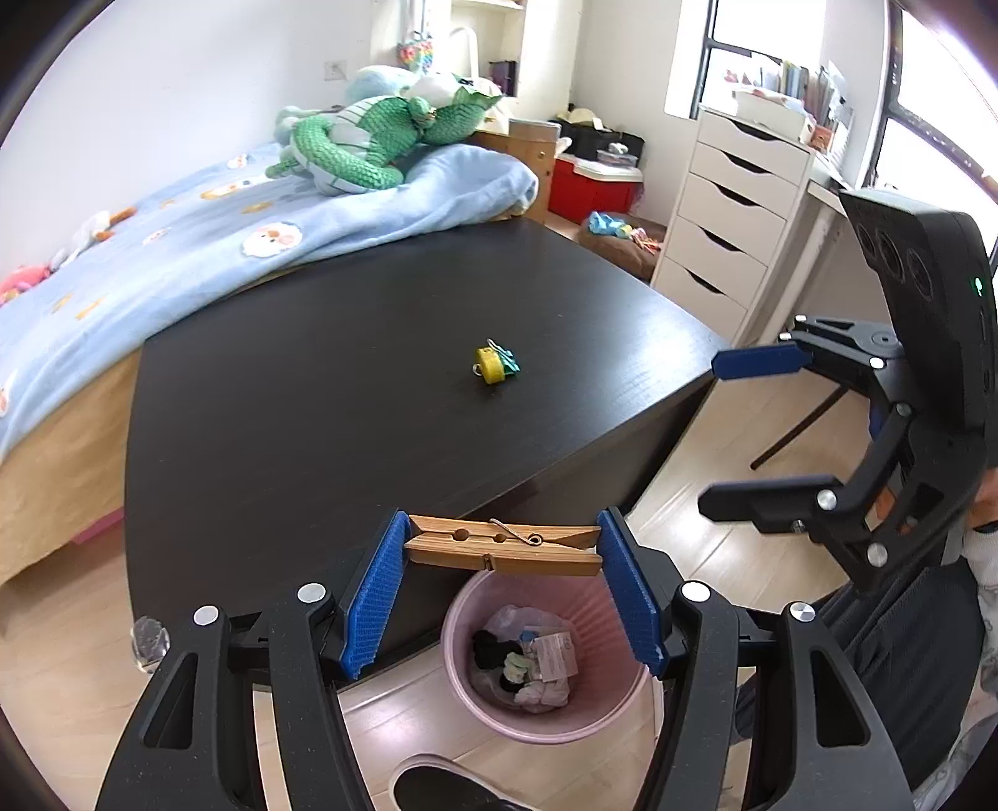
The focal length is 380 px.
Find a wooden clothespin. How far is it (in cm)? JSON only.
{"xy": [445, 541], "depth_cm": 11.0}
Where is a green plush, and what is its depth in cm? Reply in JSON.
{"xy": [348, 150], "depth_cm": 44.8}
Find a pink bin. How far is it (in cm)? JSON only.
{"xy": [611, 677], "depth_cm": 36.4}
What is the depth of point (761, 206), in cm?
70.6
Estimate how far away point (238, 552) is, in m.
0.185
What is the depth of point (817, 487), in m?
0.095
